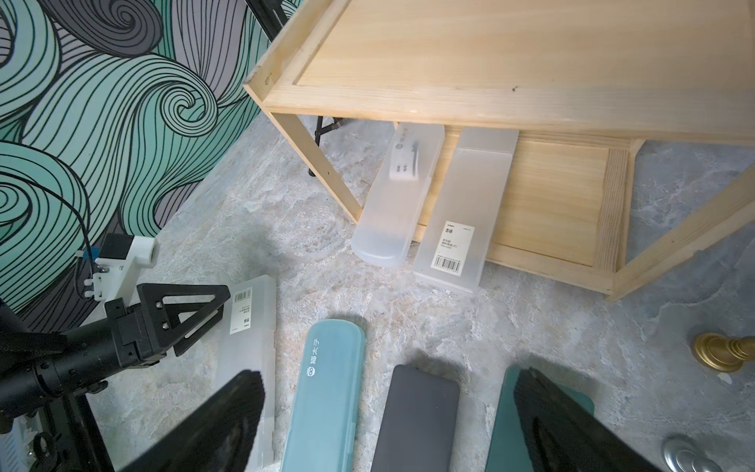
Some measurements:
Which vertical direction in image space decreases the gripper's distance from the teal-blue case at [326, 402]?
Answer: Down.
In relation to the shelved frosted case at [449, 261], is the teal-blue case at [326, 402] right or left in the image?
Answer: Left.
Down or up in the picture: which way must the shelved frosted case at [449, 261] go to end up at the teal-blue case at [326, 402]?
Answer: Down.
